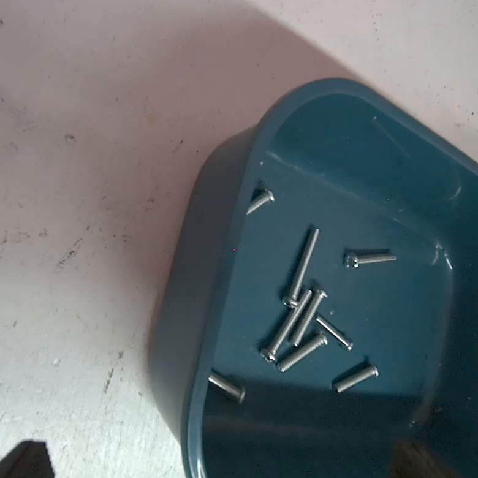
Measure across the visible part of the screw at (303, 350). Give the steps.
Actual size ~ 3.3 cm
Opposite edges: (278, 368), (325, 336)
Size in the image = sqrt((325 - 278)**2 + (368 - 336)**2) = 57 px
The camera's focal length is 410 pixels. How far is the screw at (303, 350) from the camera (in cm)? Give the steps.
Depth = focal length * actual size / size in the image = 410 * 3.3 / 57 = 23.7 cm
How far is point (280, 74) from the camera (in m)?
0.221
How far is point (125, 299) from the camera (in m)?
0.182
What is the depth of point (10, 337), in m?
0.160
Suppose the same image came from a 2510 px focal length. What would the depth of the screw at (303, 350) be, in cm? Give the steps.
Depth = focal length * actual size / size in the image = 2510 * 3.3 / 57 = 145.3 cm
